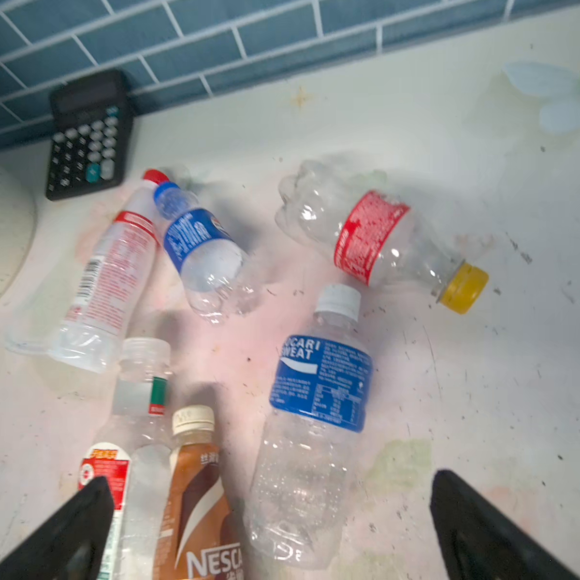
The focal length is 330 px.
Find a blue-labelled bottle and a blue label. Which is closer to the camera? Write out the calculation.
Blue-labelled bottle: at (210, 260), depth ~ 25.6 cm
Blue label: at (323, 371), depth ~ 19.8 cm
Depths: 19.8 < 25.6
Answer: blue label
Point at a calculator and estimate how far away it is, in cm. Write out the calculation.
Location: (91, 107)
Endpoints: (87, 192), (93, 75)
Apparent size = sqrt((93 - 87)**2 + (192 - 75)**2) = 117 px
Real size ~ 15.3 cm
Depth = focal length * real size / apparent size = 330 * 15.3 / 117 = 43.2 cm
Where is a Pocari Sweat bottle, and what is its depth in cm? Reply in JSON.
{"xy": [303, 472], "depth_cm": 20.4}
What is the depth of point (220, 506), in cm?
22.3
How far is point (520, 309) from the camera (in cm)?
23.4
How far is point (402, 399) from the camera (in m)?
0.24
